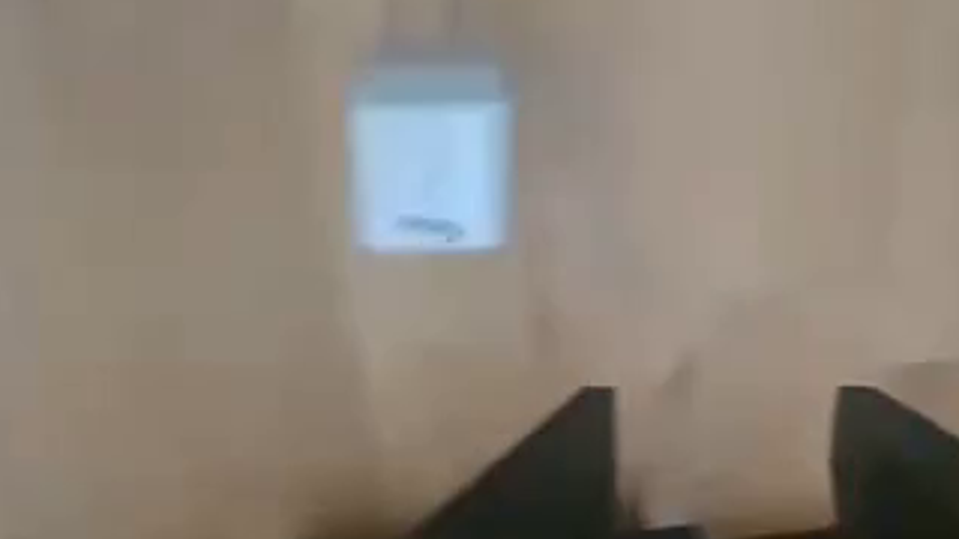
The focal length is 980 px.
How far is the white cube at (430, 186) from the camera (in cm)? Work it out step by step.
True size: about 4.4 cm
Opposite edges: (430, 64), (430, 253)
Apparent size = 253 - 64 = 189 px
Distance from the camera = focal length * true size / apparent size = 980 * 4.4 / 189 = 22.8 cm
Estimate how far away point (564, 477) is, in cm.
7.9
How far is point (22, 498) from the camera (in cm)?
25.8
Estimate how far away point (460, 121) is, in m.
0.210
